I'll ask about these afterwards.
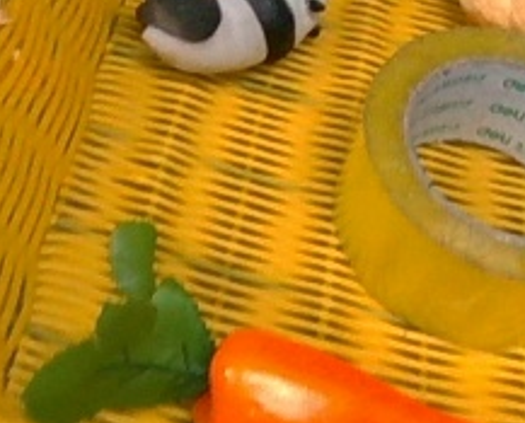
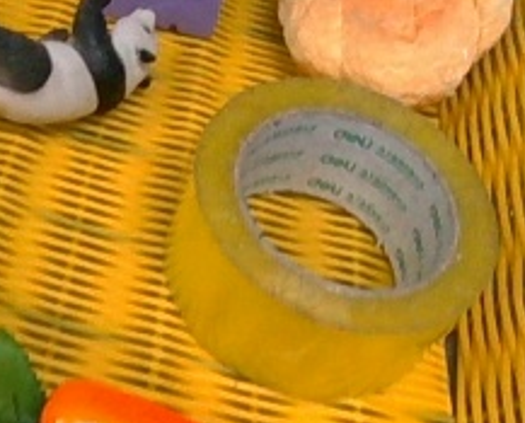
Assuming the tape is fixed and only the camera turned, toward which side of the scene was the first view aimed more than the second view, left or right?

Left

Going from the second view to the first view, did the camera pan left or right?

Left

